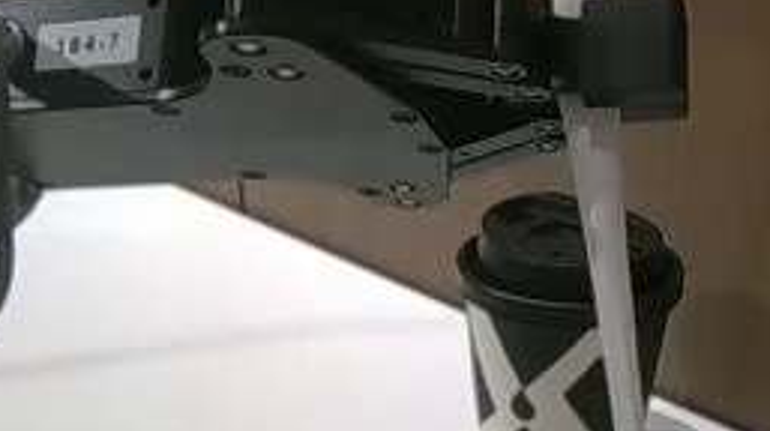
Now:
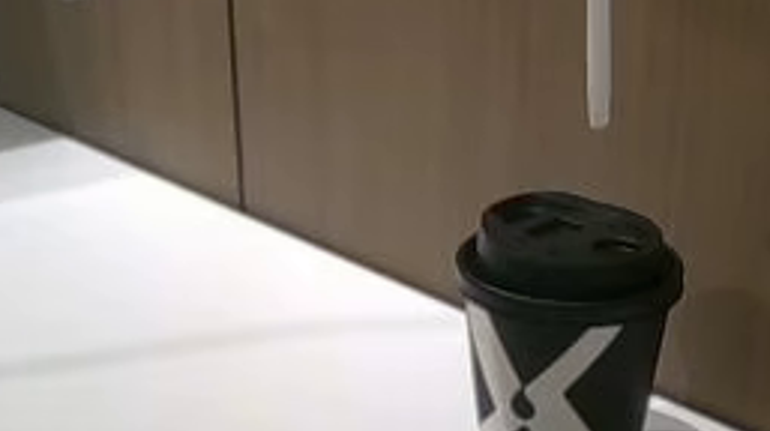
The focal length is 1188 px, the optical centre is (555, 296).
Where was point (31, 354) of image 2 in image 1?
[32, 355]
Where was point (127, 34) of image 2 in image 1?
hidden
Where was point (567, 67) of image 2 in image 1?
hidden
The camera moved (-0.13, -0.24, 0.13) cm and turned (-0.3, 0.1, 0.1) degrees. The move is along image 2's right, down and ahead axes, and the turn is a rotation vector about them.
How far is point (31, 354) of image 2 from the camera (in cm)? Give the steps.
Same point in image 1: (32, 355)
Lens distortion: small
Without the rotation = (32, 355) rotated by (0.3, -0.1, -0.1) degrees = (30, 350)
Disparity in y = 350 - 354 = -4 px, too small to triangulate
Depth ≈ 57.0 cm
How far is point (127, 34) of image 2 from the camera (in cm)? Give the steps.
Same point in image 1: hidden, so can't triangulate
Depth ≈ 80.6 cm
